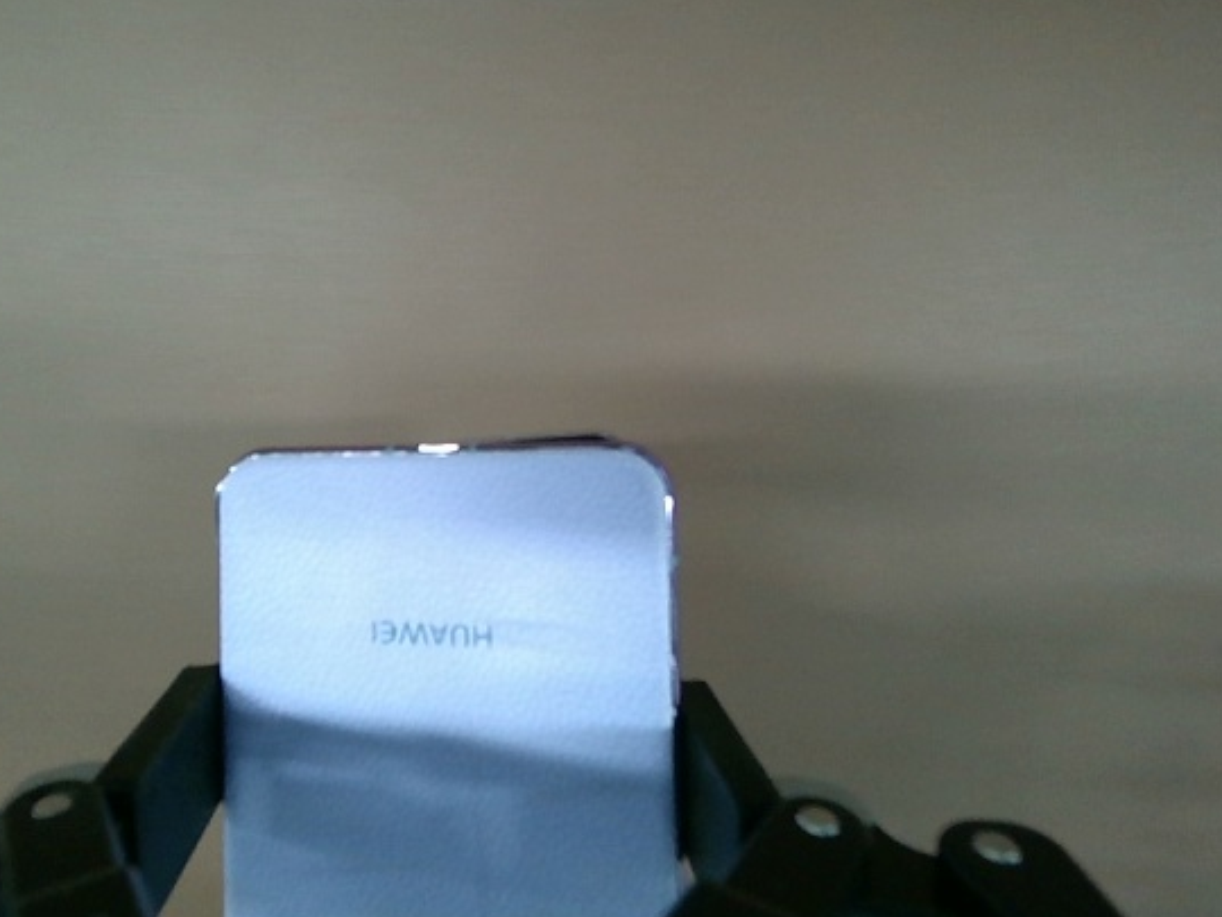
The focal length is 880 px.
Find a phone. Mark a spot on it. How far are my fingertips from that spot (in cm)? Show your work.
Where the fingertips would meet: at (457, 705), depth: about 16.4 cm
Phone: at (451, 675), depth: about 12.8 cm
Ahead = object depth - fingertip depth = 12.8 - 16.4 = -3.6 cm
Right of the fingertips: about 0.2 cm
Down from the fingertips: about -1.8 cm
Distance = sqrt(ahead^2 + right^2 + down^2) = sqrt((-3.6)^2 + 0.2^2 + (-1.8)^2) = 4.0 cm
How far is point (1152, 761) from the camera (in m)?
0.221
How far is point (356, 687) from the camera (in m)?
0.129
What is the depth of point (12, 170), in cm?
21.9
